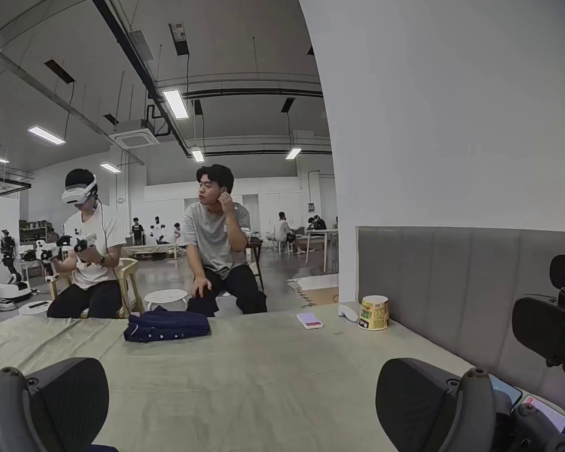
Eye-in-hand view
Of the surface at (253, 393) and the surface at (318, 188), which has the smaller depth?
surface at (253, 393)

What's the depth of the surface at (218, 41) in this frame, in m? Just the number.
4.38

Depth estimate for the surface at (287, 187), please. Report lengths in m. Just the number.
8.48

What's the distance from my viewpoint to the surface at (404, 90), in m? Just the number.
0.84

The surface at (366, 129): more than 3 m from the lens or not? True or false?
False.

What is the distance between the surface at (218, 41) and the surface at (203, 297), measured point to point, in m? Just the number.
5.74

